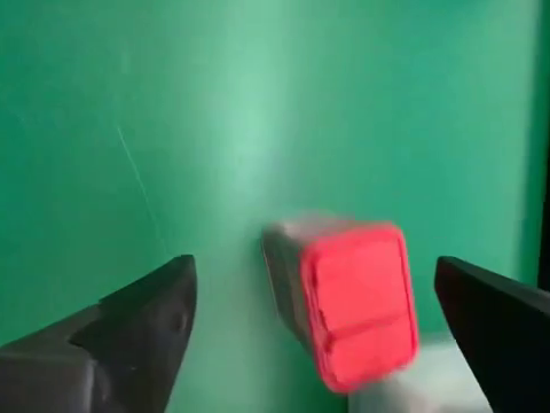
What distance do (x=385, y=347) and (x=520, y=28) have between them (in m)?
0.255

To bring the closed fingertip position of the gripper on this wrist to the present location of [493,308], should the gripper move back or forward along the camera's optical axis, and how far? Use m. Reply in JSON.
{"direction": "back", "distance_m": 0.028}

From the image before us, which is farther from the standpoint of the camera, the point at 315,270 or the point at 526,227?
the point at 526,227

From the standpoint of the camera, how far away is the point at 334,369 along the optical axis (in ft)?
0.469

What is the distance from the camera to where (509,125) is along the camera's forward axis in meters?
0.266

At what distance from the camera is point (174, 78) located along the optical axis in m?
0.208

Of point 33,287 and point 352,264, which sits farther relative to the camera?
point 33,287

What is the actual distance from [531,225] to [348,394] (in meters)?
0.186

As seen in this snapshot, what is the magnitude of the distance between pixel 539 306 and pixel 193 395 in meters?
0.201

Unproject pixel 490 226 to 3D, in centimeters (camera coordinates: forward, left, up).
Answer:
(26.6, -15.9, -1.5)

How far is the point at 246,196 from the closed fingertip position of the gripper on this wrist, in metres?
0.119

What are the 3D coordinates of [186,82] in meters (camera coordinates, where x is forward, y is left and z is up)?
(0.210, 0.050, 0.070)

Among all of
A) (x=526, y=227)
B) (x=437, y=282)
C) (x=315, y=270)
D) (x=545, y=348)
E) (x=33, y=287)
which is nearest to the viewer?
(x=545, y=348)

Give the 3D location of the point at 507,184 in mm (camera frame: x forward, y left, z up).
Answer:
(268, -172, 17)

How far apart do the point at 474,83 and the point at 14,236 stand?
0.299 m

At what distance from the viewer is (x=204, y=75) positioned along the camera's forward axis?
212 mm

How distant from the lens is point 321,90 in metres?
0.229

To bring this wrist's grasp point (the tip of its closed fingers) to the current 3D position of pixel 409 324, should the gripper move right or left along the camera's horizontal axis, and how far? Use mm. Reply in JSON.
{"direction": "right", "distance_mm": 43}

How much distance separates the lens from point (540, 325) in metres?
0.067

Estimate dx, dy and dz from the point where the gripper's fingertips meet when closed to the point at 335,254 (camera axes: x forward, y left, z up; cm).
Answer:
(3.0, -0.9, 0.2)

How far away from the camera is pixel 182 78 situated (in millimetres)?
209

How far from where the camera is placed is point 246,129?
0.219 m

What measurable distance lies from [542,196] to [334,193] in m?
0.174

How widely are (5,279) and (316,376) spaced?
186 mm

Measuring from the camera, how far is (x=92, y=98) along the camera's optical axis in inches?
7.82

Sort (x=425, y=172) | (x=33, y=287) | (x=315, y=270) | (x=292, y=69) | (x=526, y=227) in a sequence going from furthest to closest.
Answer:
1. (x=526, y=227)
2. (x=425, y=172)
3. (x=292, y=69)
4. (x=33, y=287)
5. (x=315, y=270)
